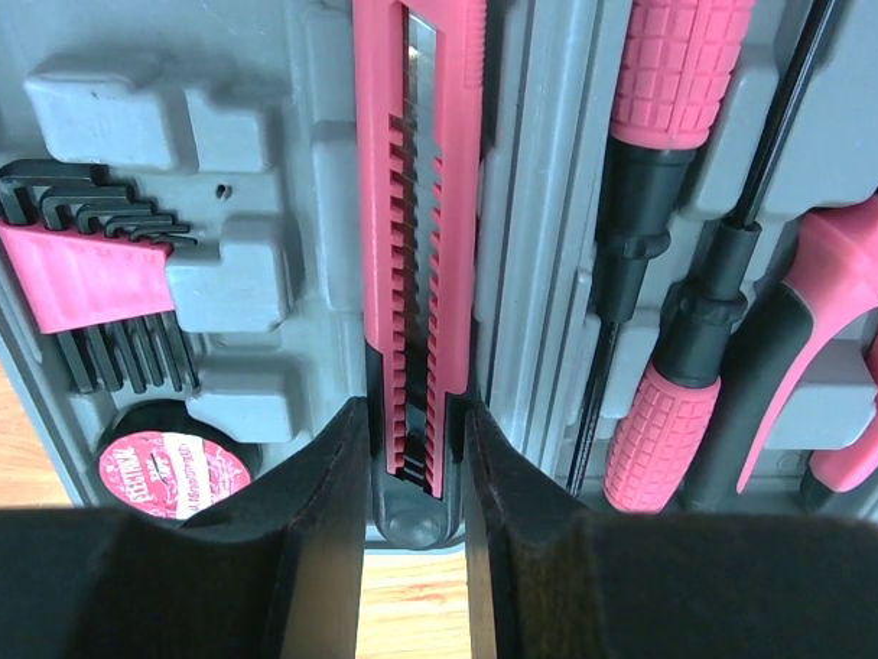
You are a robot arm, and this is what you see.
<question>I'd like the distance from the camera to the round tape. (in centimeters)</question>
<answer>~16.0 cm</answer>
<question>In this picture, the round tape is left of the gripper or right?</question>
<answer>left</answer>
